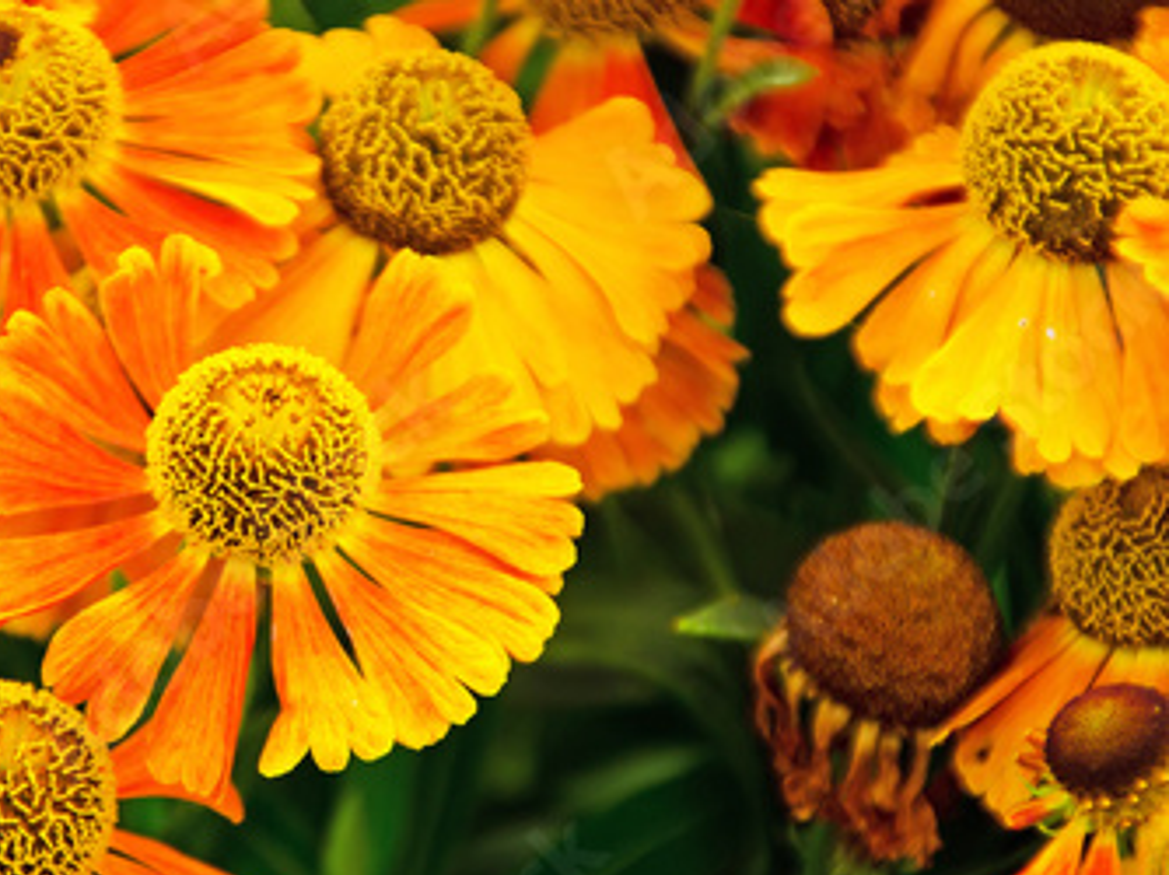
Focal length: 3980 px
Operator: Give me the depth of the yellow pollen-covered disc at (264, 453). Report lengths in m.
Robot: Approximately 0.304 m.
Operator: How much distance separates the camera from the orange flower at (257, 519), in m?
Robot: Approximately 0.308 m.
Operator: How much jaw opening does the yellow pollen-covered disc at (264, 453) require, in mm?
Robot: Approximately 18 mm.
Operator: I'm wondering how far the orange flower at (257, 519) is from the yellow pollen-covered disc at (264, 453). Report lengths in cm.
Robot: Approximately 0.6 cm.
